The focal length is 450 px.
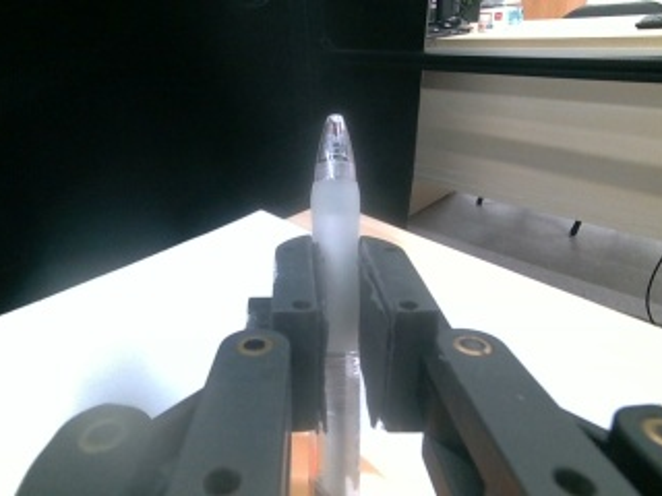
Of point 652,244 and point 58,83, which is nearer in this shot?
point 58,83

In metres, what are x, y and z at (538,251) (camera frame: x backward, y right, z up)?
(-1.667, 0.739, -0.011)

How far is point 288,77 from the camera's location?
1.194 metres

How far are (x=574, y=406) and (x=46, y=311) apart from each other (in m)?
0.399

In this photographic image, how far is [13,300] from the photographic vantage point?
0.941 metres

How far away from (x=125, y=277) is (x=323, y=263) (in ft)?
1.232

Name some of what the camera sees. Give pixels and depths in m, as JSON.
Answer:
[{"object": "pen", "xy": [336, 238], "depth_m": 0.089}]

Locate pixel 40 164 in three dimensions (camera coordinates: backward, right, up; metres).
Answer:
(-0.885, -0.604, 0.174)

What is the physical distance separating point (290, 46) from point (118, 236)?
657 mm

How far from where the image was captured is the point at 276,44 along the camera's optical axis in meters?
1.147

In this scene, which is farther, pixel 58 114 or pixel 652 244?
pixel 652 244

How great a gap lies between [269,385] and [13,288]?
3.660ft

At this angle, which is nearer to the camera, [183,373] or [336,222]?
[336,222]

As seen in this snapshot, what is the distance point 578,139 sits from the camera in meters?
1.237

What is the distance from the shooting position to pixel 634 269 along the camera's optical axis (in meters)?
1.517

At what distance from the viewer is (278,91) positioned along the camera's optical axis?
3.903 ft

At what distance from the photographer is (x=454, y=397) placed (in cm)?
6.3

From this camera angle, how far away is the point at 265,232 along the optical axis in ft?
1.539
